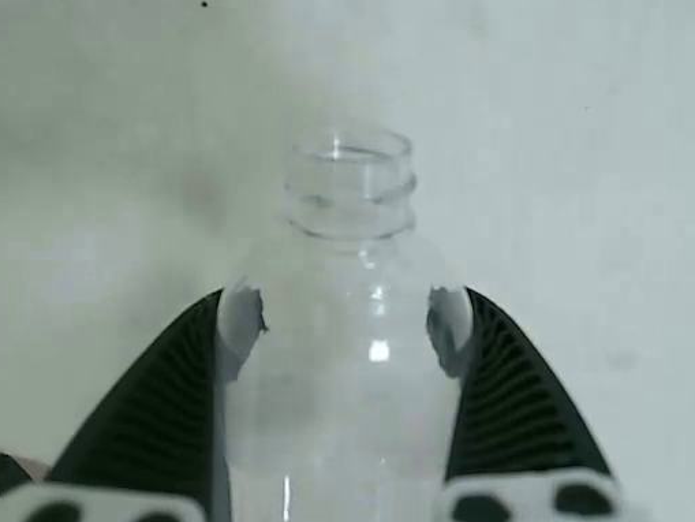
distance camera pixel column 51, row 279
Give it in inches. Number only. 6.1
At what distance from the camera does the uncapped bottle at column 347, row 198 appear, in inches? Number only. 5.7
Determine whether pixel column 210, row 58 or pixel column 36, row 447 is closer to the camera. pixel column 210, row 58
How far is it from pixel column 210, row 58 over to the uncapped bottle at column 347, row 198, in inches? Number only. 1.7
